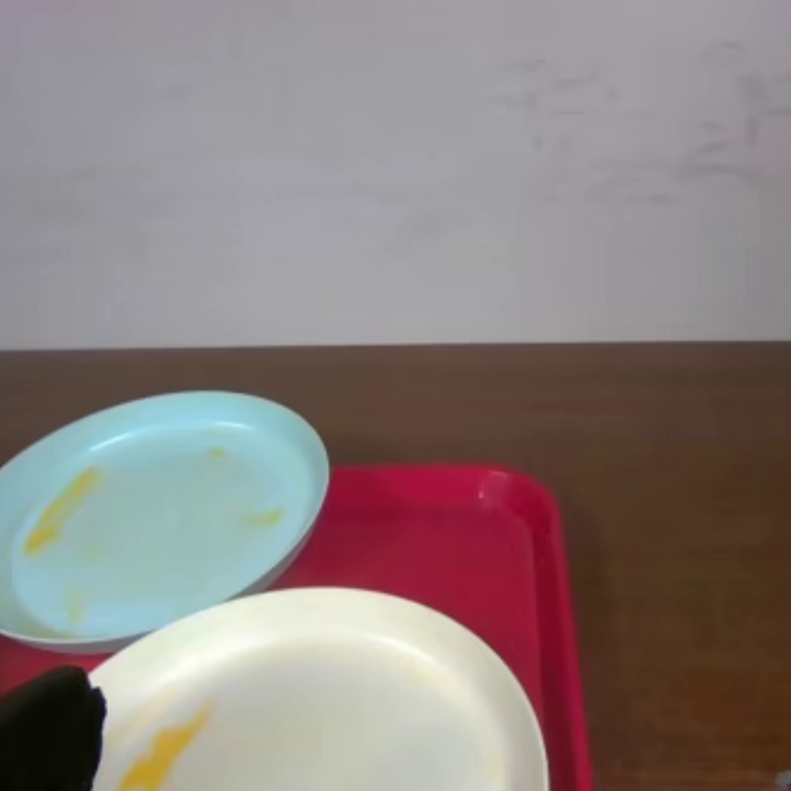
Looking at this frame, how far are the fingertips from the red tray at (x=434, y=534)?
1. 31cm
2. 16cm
1.
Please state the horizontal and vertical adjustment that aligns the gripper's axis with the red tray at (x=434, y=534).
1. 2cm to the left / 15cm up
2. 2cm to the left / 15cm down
2.
